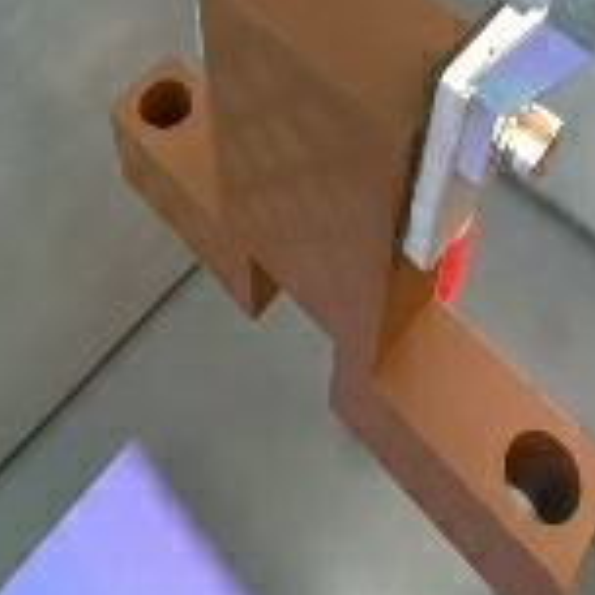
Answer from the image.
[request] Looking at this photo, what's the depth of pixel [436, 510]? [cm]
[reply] 19.0 cm
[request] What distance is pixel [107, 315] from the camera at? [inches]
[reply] 17.5 in
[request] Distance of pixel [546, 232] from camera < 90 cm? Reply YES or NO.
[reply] YES
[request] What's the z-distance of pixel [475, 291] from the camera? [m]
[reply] 0.483 m
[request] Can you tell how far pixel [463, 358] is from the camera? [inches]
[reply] 7.3 in
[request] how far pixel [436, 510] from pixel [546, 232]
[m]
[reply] 0.369 m
